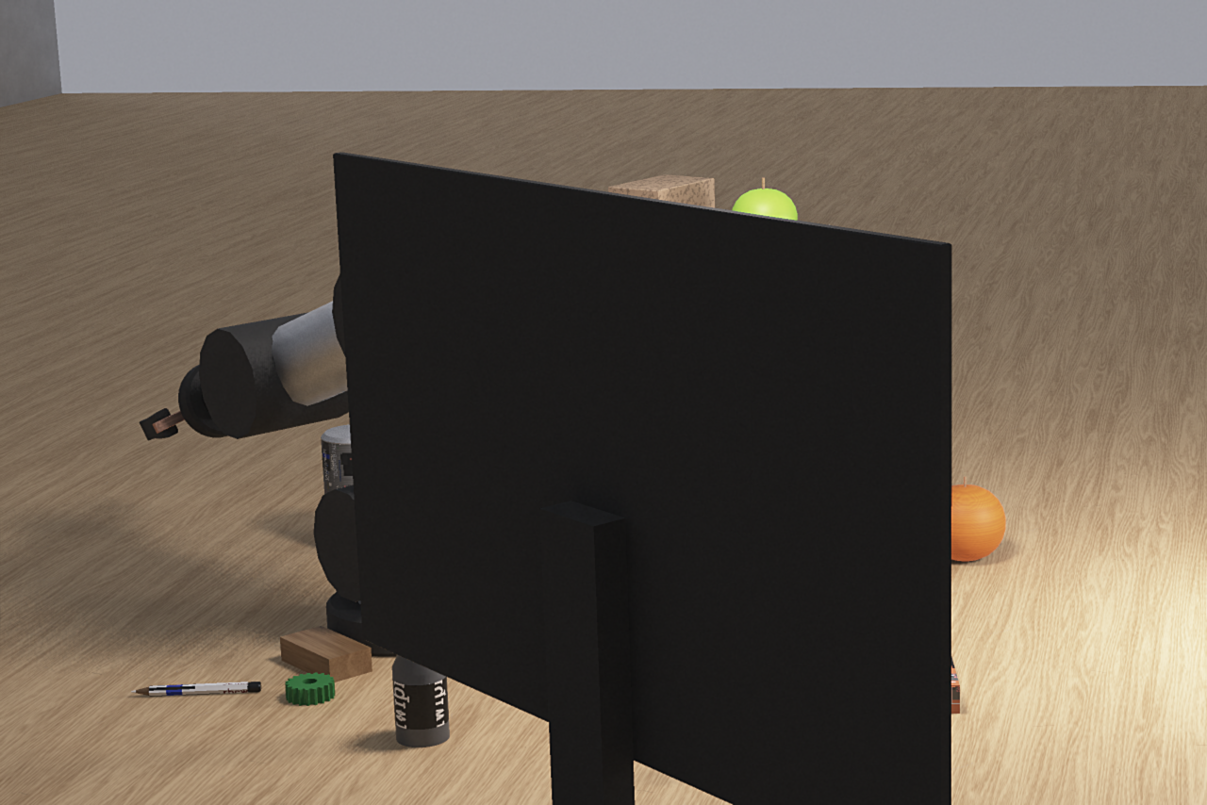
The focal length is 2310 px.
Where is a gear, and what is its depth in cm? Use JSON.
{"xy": [309, 689], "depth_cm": 191.0}
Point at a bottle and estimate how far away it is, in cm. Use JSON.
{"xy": [420, 704], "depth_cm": 180.5}
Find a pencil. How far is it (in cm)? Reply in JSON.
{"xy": [200, 689], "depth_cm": 194.1}
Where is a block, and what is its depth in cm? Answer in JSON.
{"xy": [326, 653], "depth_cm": 196.9}
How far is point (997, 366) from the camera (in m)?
3.039
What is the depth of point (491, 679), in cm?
157.8
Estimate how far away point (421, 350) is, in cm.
157.6
